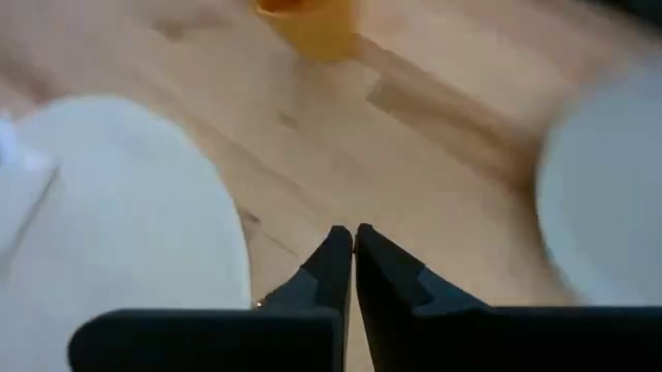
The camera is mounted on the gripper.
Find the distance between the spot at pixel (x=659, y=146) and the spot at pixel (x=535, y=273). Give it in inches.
Straight line: 4.8 inches.
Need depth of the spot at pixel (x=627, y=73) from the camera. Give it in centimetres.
Looks like 24.4 centimetres.
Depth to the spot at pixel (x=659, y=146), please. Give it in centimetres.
Looks like 23.4 centimetres.
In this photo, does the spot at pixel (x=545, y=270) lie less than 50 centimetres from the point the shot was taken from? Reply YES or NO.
YES
